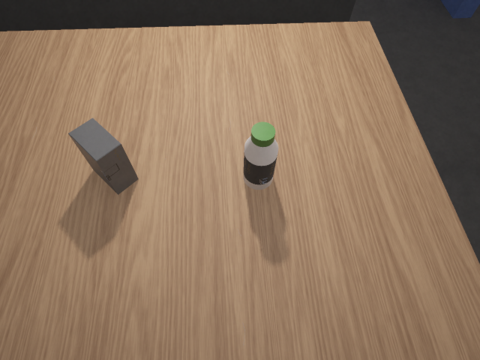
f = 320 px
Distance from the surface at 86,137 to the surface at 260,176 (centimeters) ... 23.4
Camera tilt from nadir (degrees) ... 31
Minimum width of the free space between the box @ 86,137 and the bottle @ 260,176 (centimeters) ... 15.7
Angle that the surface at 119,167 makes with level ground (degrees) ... 90
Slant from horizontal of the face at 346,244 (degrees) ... 0
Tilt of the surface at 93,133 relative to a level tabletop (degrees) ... 0
